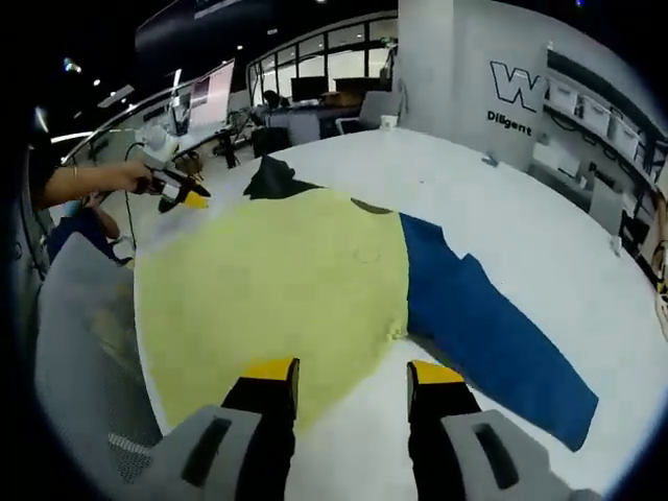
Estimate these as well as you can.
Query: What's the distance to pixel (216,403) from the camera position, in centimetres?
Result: I'd estimate 14.8 cm.
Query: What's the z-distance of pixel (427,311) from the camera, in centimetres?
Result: Pixel (427,311) sits about 22.2 cm away.
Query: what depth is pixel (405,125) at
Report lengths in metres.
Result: Around 2.179 m.
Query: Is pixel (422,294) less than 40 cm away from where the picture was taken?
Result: Yes
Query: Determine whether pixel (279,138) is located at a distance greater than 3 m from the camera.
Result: No
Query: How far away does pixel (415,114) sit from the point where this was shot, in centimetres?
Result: About 201.9 cm.
